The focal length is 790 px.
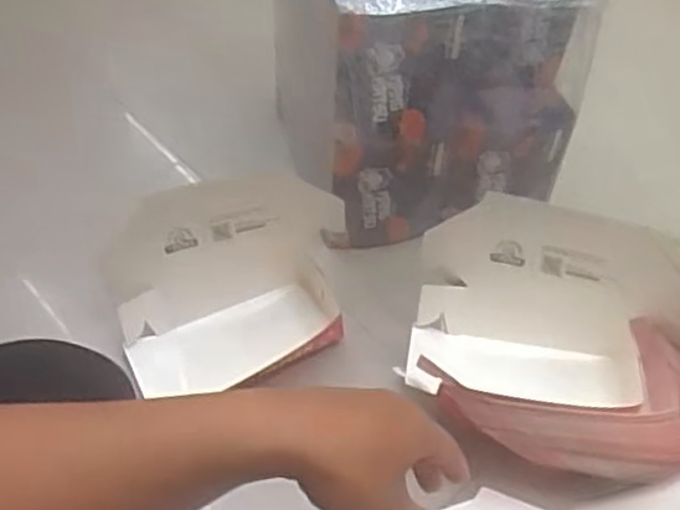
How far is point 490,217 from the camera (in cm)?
83.8

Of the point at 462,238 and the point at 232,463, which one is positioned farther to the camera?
the point at 462,238

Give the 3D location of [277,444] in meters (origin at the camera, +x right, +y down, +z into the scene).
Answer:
(-0.033, 0.099, 0.427)

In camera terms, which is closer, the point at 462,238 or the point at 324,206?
the point at 462,238

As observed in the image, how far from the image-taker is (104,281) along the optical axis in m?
0.93

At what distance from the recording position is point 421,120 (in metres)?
0.94

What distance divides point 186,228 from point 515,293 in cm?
38.6

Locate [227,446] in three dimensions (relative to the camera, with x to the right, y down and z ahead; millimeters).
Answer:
(-58, 99, 426)

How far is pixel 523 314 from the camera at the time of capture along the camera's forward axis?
894 mm

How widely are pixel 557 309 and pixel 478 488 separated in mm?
211

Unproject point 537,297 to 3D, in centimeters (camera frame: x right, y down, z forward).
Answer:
(22.2, 4.7, 88.0)

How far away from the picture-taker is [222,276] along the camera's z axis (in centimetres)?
96.2

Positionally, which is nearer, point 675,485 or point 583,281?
point 675,485

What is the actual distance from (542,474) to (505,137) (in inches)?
16.45

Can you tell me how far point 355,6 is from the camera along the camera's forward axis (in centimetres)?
82.0

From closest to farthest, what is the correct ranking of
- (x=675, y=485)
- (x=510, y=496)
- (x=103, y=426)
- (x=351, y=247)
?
(x=103, y=426)
(x=675, y=485)
(x=510, y=496)
(x=351, y=247)

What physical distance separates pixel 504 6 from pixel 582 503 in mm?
531

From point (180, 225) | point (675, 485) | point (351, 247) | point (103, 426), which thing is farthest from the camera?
point (351, 247)

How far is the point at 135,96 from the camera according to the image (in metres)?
1.76

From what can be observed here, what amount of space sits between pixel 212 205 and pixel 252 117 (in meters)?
0.53

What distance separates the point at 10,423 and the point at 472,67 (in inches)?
26.86

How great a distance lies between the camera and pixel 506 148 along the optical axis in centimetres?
100.8

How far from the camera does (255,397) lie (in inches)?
17.55
